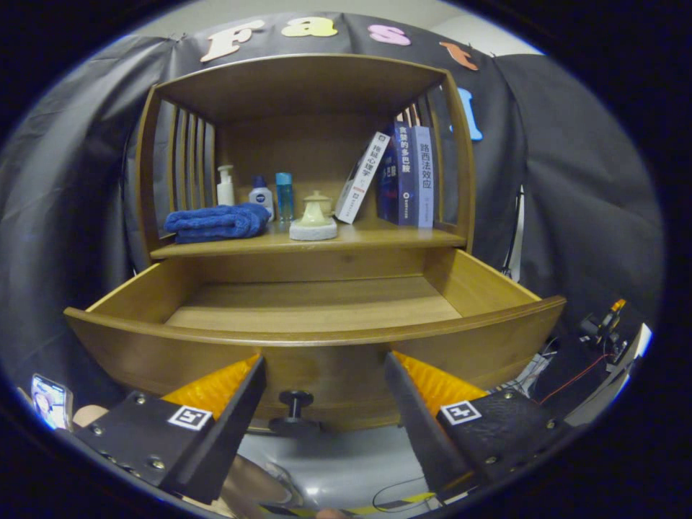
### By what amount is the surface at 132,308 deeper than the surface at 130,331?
10.8 cm

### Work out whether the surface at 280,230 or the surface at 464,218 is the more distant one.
the surface at 280,230

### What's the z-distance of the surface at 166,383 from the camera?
12.9 cm

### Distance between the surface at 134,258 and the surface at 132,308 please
53.7 cm

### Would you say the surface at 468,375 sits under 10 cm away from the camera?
no

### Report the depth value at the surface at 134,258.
55.7 cm

